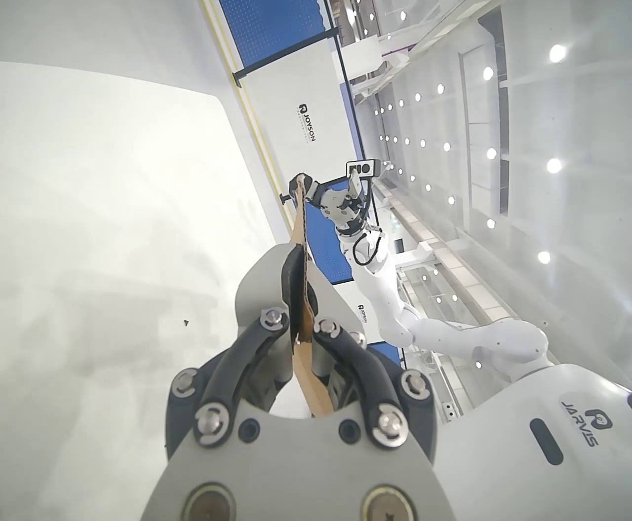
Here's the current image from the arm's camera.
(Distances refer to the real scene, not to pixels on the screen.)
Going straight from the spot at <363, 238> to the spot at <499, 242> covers 5.9 m.
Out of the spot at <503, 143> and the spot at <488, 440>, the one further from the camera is the spot at <503, 143>.
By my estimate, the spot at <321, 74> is 2.4 m from the camera.
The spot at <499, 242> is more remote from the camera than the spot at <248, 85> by 2.2 m.
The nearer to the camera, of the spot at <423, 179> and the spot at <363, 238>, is the spot at <363, 238>.
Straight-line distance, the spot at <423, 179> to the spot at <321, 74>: 5.4 m.
